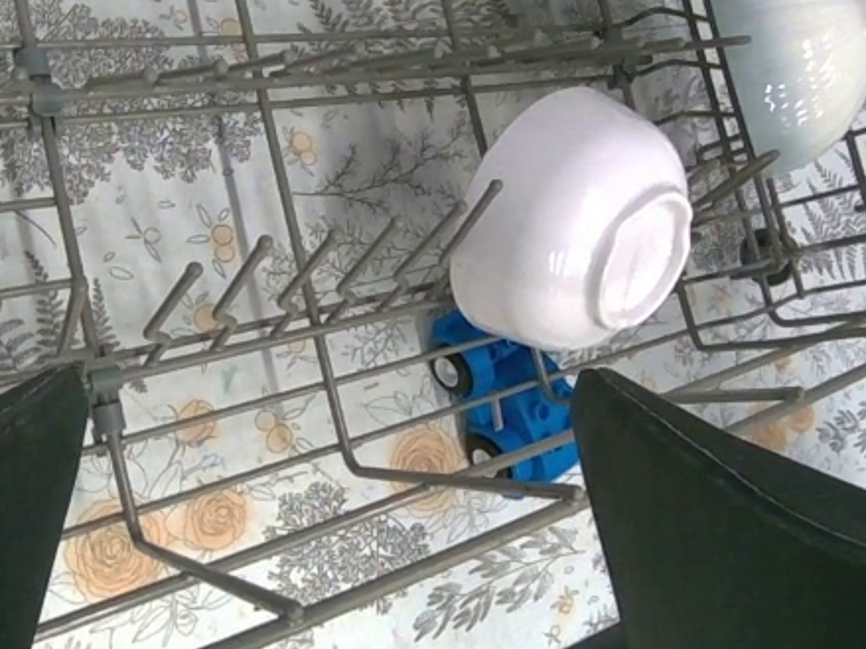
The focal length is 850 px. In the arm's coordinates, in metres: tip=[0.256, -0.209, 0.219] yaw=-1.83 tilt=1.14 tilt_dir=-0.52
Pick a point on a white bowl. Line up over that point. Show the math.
White bowl: pixel (580, 217)
Spot straight below the gripper: (67, 409)
Gap right in the picture ≈ 0.148 m
Gap up in the picture ≈ 0.067 m
Picture right, in the arm's axes = (cos(yaw), sin(yaw)) = (cos(-1.83), sin(-1.83)) = (-0.256, -0.967)
Picture up, in the arm's axes = (-sin(yaw), cos(yaw)) = (0.967, -0.256)
Move = gap right * picture right + gap up * picture up = 0.148 * (-0.256, -0.967) + 0.067 * (0.967, -0.256) = (0.027, -0.160) m
New position = tip + move = (0.256, -0.209) + (0.027, -0.160) = (0.283, -0.369) m
Distance to move = sqrt(0.027^2 + (-0.160)^2) = 0.162 m
Lined up to begin with (within 0.02 m)? 0.162 >= 0.02, so no
